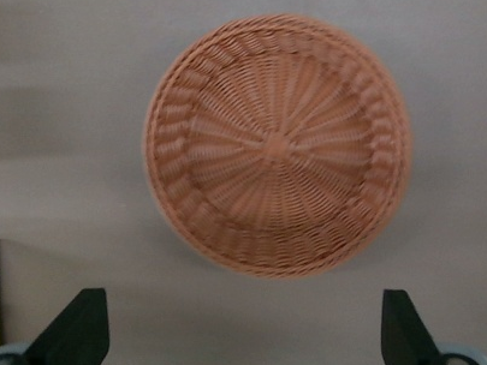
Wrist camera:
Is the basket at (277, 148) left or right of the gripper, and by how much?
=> 7 millimeters right
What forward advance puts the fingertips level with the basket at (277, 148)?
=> Roughly 391 millimeters
